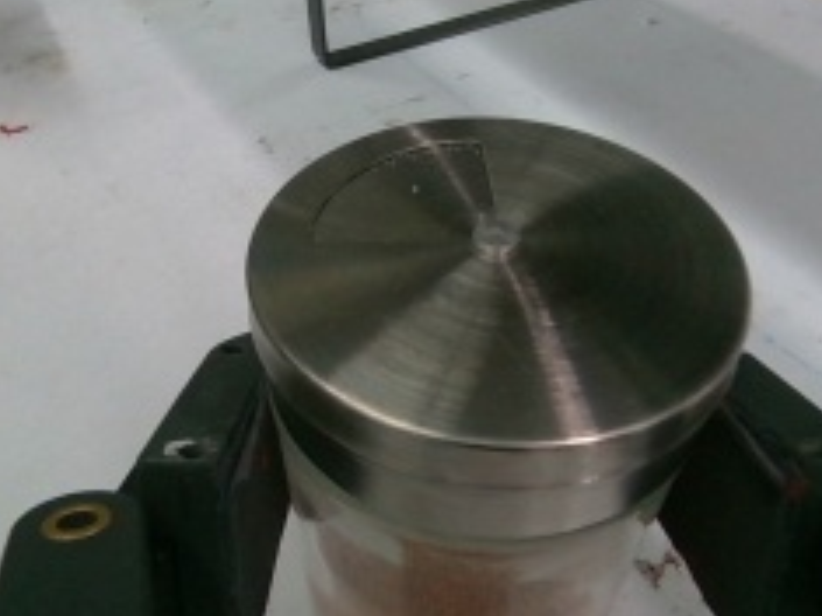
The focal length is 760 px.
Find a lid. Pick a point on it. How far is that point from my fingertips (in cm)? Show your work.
Where the fingertips would meet: at (458, 386), depth: about 11.2 cm
Lid: at (498, 281), depth: about 6.1 cm
Ahead = object depth - fingertip depth = 6.1 - 11.2 = -5.1 cm
Right of the fingertips: about -0.1 cm
Down from the fingertips: about -1.1 cm
Total distance = sqrt(ahead^2 + right^2 + down^2) = sqrt((-5.1)^2 + (-0.1)^2 + (-1.1)^2) = 5.2 cm
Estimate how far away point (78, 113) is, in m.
0.287
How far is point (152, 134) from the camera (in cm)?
27.5
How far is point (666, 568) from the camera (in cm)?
15.9
